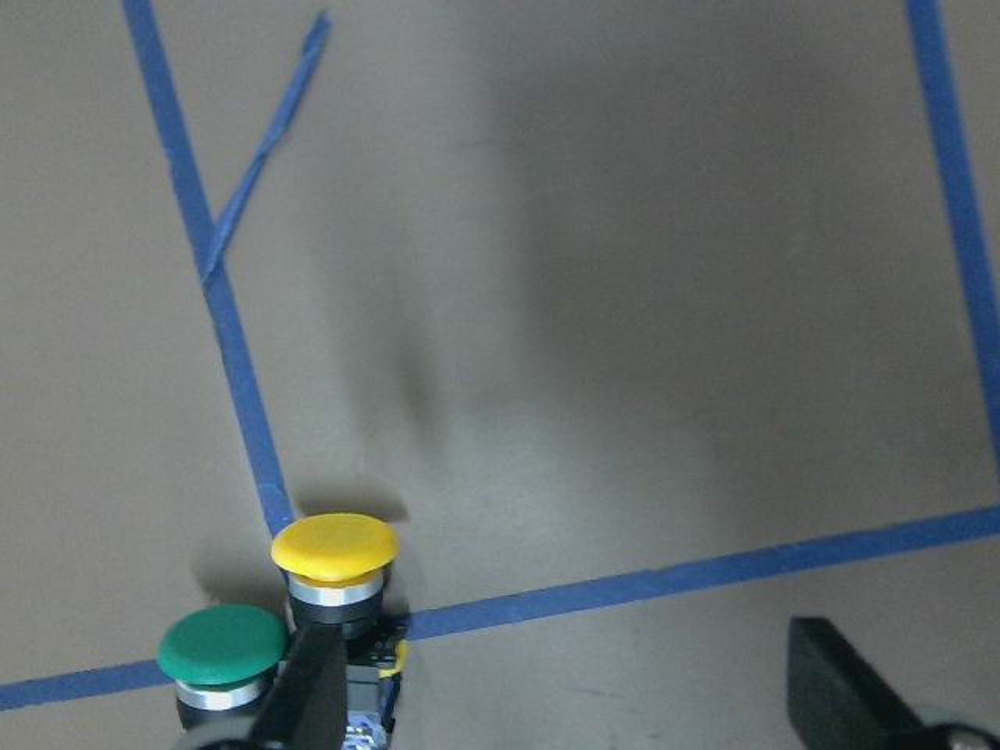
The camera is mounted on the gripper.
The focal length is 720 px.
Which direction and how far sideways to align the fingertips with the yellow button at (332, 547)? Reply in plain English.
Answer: Taken left-right from the claw, the yellow button at (332, 547) is located 0.068m to the left.
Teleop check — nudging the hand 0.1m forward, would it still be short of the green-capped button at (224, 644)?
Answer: No
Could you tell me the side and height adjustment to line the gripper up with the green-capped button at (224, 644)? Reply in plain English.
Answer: In the plane at right angles to the fingers, the tool must move to align with the green-capped button at (224, 644) by 0.104m to the left and 0.038m down.
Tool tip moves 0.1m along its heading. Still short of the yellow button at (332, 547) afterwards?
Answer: No
